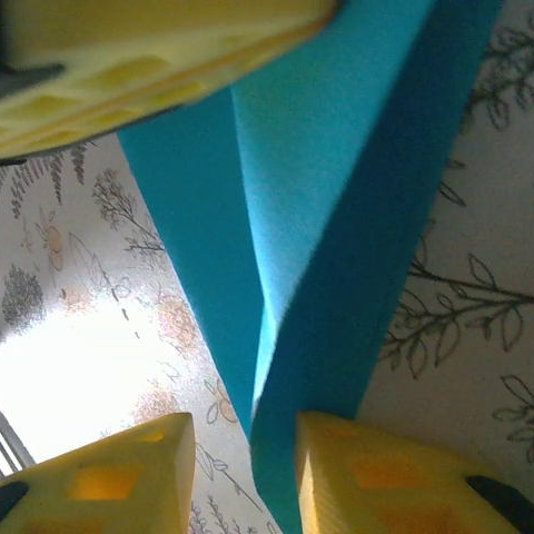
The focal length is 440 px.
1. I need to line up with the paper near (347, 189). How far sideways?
0.017 metres right.
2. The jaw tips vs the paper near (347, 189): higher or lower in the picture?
Lower.
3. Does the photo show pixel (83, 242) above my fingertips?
Yes.
